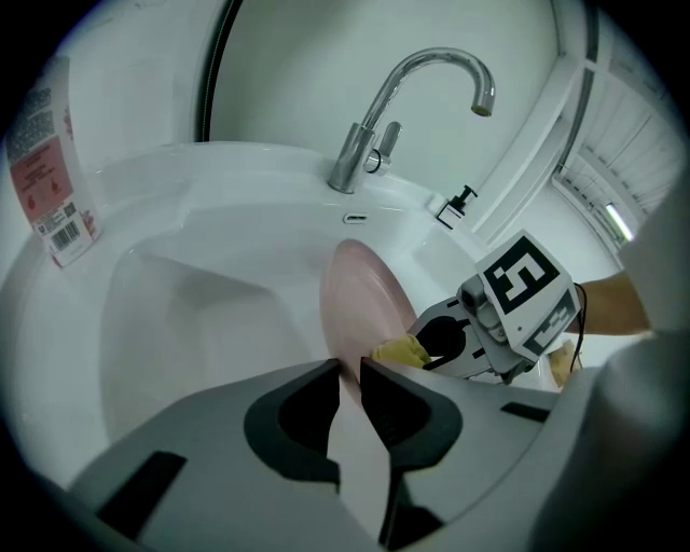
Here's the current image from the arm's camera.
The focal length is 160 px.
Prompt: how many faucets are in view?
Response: Just one

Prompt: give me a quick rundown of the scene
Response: A gripper in the foreground holds a pink plate over a white sink, while a second gripper with black and white markers presses something yellow against it. A curved chrome faucet stands at the back of the sink, with a pump bottle to its right. A package with a barcode is at the left.

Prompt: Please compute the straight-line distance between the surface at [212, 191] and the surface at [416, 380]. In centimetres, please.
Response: Roughly 25.0 cm.

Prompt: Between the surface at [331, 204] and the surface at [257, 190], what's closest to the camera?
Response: The surface at [257, 190].

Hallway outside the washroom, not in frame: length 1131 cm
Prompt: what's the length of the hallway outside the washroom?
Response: 1131 cm

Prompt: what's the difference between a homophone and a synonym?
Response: Homophones sound the same but differ in meaning, while synonyms are different words with similar meanings.

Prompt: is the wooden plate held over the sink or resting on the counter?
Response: It's over the sink, but it's pink and doesn't look wooden

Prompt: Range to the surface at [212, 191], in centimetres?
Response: Roughly 14.2 cm.

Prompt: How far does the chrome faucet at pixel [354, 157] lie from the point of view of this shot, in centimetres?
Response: Roughly 21.5 cm.

